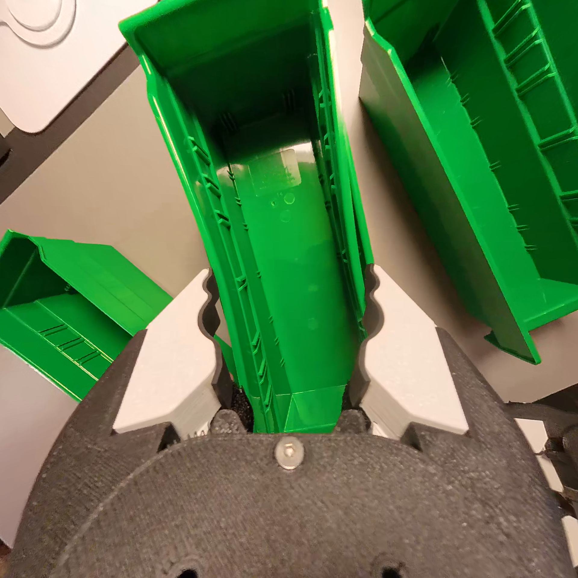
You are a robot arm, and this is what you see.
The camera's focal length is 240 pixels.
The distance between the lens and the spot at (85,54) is 10.1 in.
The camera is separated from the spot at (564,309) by 8.7 in.
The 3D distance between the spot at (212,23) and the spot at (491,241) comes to 11.8 in.
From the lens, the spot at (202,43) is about 5.2 in away.
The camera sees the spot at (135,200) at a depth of 11.4 in.
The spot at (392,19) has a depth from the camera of 6.8 in.
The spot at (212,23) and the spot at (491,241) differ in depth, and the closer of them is the spot at (212,23).
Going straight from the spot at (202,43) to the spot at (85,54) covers 9.5 in.
